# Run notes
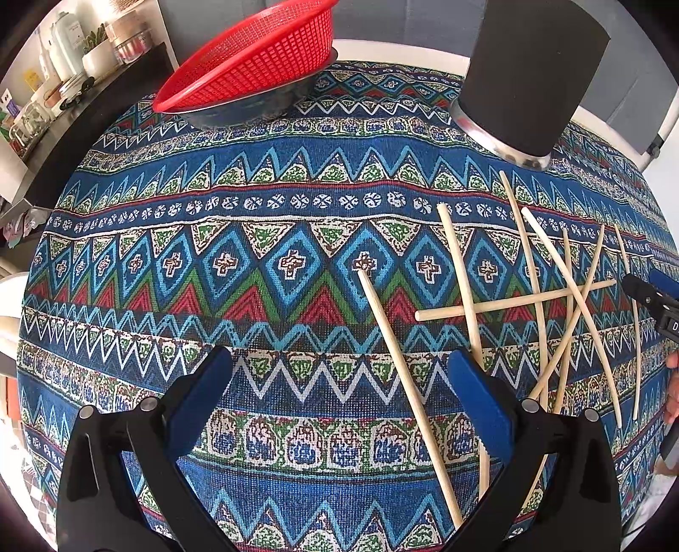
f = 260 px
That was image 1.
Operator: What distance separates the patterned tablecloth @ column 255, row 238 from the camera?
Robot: 13.9 cm
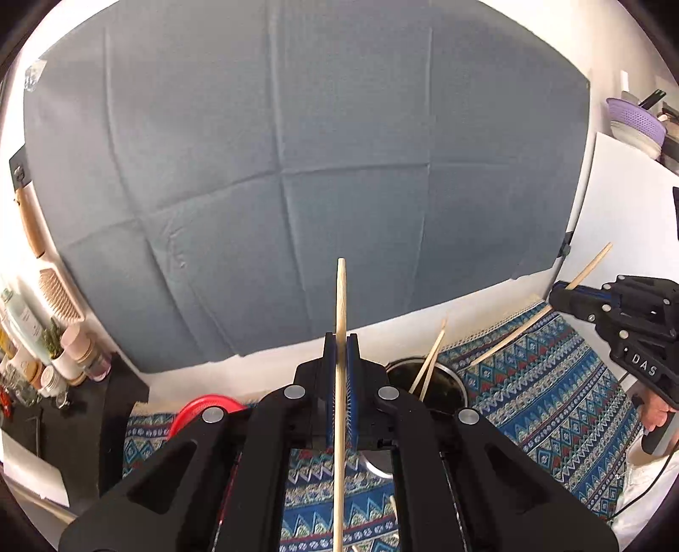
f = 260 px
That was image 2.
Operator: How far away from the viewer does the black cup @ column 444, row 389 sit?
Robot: 25.5 cm
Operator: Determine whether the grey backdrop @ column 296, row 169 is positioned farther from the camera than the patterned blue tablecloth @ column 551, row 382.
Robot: No
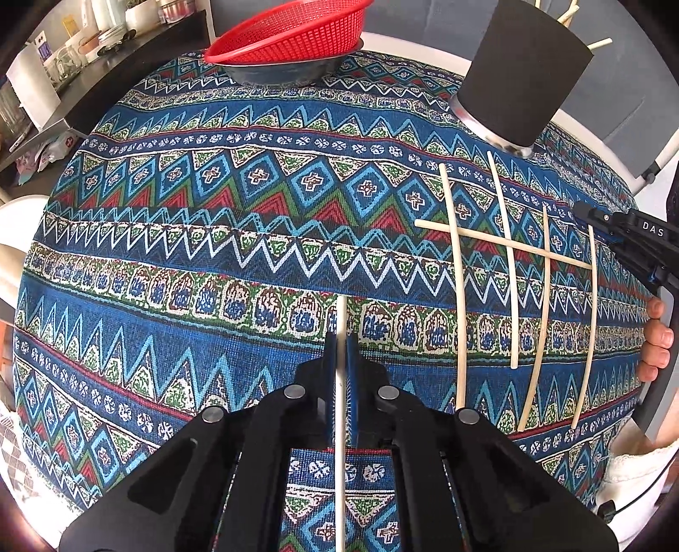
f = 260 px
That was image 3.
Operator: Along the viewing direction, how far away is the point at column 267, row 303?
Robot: 13.5 cm
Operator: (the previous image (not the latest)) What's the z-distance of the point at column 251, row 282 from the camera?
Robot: 36.4 cm
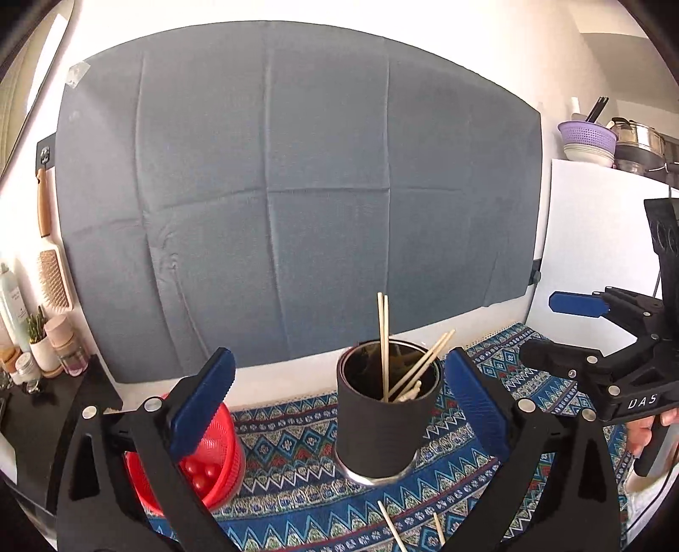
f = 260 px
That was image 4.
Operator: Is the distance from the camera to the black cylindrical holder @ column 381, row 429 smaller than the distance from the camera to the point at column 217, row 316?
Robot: Yes
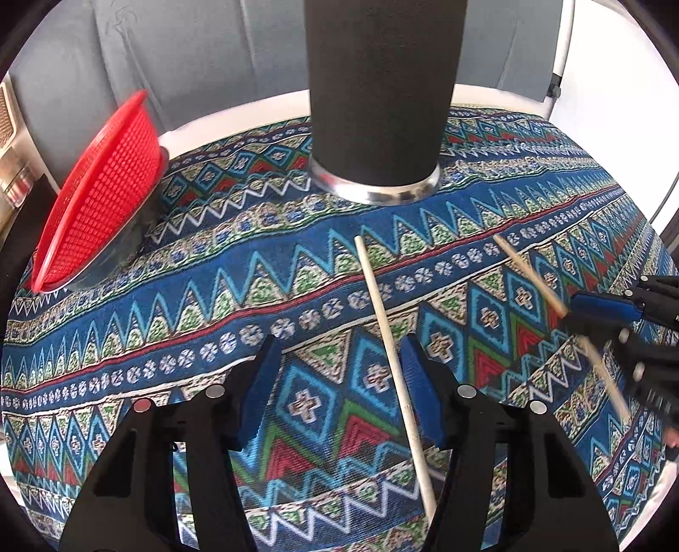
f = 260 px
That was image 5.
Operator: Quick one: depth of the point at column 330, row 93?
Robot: 13.3 cm
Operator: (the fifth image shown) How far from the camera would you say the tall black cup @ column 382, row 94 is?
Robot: 12.1 cm
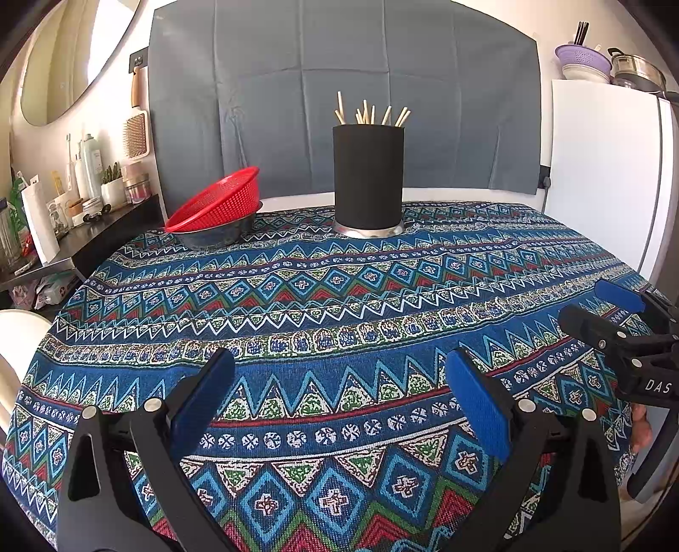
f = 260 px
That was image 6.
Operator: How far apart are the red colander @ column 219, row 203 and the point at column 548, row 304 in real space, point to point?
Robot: 41.8 cm
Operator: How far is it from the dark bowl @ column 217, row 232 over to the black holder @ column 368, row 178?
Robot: 22.3 cm
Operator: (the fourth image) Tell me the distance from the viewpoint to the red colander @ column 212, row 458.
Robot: 24.6 cm
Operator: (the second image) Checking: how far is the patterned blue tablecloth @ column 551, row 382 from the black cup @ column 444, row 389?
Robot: 33.3 cm
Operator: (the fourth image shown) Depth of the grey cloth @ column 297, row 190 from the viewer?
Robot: 37.4 cm
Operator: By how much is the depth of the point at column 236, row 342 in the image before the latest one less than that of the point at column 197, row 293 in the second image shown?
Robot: 22.1 cm
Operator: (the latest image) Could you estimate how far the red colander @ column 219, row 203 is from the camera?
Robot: 30.5 cm
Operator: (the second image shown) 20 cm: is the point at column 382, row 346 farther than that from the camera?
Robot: Yes
